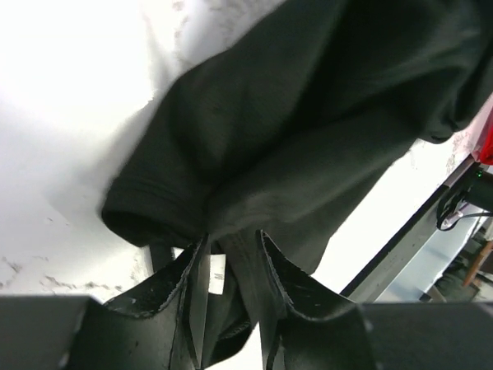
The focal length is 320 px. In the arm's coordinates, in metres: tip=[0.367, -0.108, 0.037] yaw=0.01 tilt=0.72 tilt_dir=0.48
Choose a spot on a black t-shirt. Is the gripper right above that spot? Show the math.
Black t-shirt: pixel (295, 124)
Where the gripper would land: (224, 234)
Error right in the picture ~ 0.032 m
Error up in the picture ~ 0.049 m
Picture right, in the arm's axes = (cos(yaw), sin(yaw)) = (cos(0.01), sin(0.01)) = (1.000, 0.010)
Picture up, in the arm's axes = (-sin(yaw), cos(yaw)) = (-0.010, 1.000)
Move = error right * picture right + error up * picture up = 0.032 * (1.000, 0.010) + 0.049 * (-0.010, 1.000) = (0.032, 0.049) m
New position = tip + move = (0.367, -0.108) + (0.032, 0.049) = (0.399, -0.059) m
Distance to move = sqrt(0.032**2 + 0.049**2) = 0.059 m
Lined up (within 0.02 m)? 0.059 >= 0.02, so no
